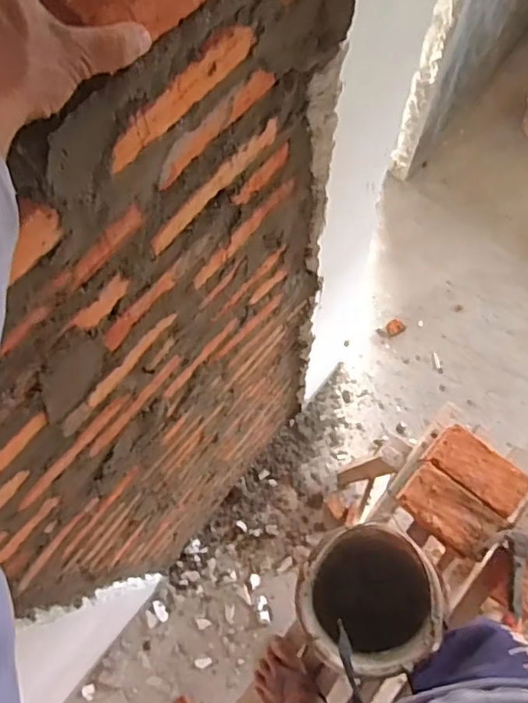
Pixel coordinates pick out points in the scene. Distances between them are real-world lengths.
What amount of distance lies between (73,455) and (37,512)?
91mm

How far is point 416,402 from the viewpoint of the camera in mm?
2147

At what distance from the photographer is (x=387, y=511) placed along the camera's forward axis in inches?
49.83

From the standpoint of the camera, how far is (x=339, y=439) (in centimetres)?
212.8

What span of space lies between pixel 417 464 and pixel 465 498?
116mm

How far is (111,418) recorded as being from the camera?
761mm

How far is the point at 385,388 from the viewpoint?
7.118 ft

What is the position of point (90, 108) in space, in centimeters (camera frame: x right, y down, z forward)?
(-11.2, -15.8, 38.7)

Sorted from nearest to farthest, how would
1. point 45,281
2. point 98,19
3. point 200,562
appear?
1. point 98,19
2. point 45,281
3. point 200,562

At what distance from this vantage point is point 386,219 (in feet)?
7.618

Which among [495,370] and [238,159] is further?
[495,370]

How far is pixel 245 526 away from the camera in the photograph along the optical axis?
2033 millimetres

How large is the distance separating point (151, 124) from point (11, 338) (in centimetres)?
19.8

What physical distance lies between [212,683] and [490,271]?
165.4 centimetres

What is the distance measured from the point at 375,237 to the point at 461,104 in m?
0.595

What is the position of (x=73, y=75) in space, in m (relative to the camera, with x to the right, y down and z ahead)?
(-0.106, -0.155, 0.336)

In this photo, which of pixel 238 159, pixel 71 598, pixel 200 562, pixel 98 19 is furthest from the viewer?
pixel 200 562

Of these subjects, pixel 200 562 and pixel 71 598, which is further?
pixel 200 562

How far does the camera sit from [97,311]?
555mm

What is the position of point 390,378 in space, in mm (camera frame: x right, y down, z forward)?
(457, 95, 2176)

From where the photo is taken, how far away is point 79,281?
0.495m

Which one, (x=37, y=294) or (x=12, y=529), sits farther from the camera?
(x=12, y=529)

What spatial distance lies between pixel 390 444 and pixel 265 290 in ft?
1.961
